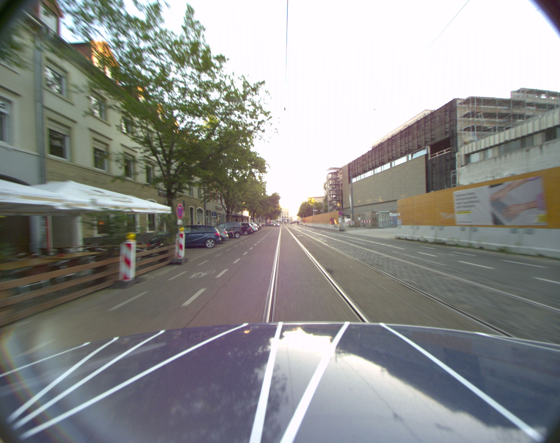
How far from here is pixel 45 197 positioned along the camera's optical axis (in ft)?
16.2

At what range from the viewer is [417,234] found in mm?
13039

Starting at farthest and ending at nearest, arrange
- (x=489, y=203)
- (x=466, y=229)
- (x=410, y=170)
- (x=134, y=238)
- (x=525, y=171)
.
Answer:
(x=410, y=170) > (x=525, y=171) > (x=466, y=229) > (x=489, y=203) > (x=134, y=238)

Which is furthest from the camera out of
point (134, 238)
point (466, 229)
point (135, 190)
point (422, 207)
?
point (135, 190)

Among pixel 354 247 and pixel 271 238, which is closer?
pixel 354 247

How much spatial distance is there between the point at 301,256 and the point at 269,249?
3.38 metres

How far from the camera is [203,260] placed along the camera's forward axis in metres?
9.58

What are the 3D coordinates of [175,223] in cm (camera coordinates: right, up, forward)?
(-408, 1, 762)

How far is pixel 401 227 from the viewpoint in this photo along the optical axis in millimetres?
14931

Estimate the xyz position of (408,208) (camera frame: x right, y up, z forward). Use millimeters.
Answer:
(9106, 1070, 14107)

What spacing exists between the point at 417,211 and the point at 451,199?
285 centimetres

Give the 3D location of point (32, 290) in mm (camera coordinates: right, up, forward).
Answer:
(-4470, -1202, 3533)

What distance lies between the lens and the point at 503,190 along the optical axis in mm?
7862

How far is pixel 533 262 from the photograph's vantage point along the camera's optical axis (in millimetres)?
6833

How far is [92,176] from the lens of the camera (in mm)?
11234

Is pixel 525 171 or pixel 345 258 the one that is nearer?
pixel 345 258

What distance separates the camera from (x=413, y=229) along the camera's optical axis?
1350cm

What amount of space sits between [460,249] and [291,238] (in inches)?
458

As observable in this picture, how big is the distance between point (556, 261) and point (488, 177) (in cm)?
2833

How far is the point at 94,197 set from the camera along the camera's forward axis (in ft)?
19.9

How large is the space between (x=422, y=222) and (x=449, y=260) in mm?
5969

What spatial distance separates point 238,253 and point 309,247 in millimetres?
4300

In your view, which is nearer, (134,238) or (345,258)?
(134,238)
